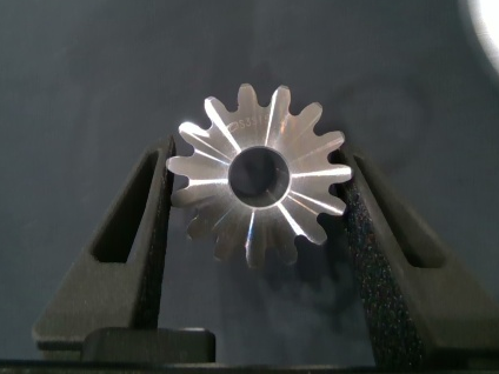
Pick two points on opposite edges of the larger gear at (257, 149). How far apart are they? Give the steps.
Real size ≈ 4.3 cm
Edges: (251, 86), (268, 247)
Size in the image = √((268 − 251)² + (247 − 86)²) = 162 px
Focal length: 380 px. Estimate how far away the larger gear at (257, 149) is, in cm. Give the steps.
Depth = focal length × real size / size in the image = 380 × 4.3 / 162 = 10.1 cm
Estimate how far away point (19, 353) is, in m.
0.187
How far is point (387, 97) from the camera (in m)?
0.168
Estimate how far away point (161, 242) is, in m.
0.094
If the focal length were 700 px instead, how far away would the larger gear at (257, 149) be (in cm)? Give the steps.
Depth = focal length × real size / size in the image = 700 × 4.3 / 162 = 18.6 cm
